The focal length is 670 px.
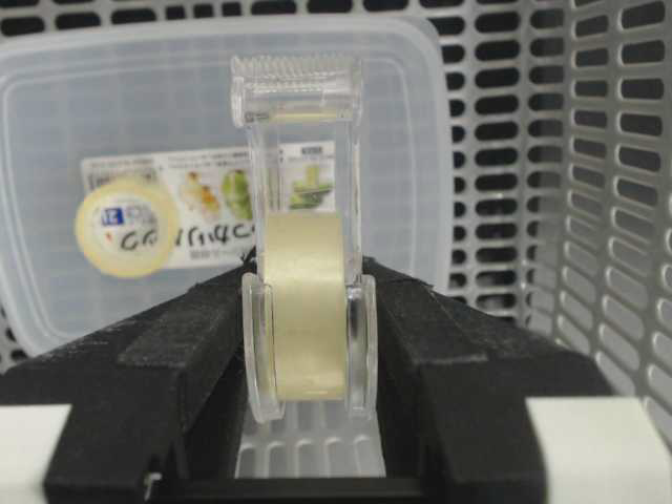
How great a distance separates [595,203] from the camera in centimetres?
33.8

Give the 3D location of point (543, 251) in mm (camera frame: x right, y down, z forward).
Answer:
(127, 2, 385)

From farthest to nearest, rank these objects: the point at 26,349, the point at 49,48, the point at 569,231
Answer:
the point at 569,231, the point at 26,349, the point at 49,48

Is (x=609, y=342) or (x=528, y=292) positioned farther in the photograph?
(x=528, y=292)

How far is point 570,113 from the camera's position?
34.7 cm

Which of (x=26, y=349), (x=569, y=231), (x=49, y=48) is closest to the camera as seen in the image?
(x=49, y=48)

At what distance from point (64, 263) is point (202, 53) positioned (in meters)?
0.113

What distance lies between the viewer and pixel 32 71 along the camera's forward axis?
0.917 ft

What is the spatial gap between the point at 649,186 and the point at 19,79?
0.274m

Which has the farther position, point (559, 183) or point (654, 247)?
point (559, 183)

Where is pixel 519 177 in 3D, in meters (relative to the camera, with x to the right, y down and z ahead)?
(0.109, -0.039, 0.373)

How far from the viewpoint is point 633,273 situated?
30.9 centimetres

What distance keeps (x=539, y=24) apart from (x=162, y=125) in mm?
206

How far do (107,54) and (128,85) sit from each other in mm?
15

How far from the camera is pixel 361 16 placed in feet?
0.912

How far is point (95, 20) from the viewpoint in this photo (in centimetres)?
34.1

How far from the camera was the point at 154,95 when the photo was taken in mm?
283

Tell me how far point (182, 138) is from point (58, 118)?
5.3cm

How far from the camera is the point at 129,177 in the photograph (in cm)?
29.0

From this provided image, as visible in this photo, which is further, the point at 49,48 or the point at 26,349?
the point at 26,349

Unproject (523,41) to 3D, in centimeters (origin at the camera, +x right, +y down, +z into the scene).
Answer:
(10.5, -10.9, 35.2)

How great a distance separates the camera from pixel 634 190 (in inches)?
12.15

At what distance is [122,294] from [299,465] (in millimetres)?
126
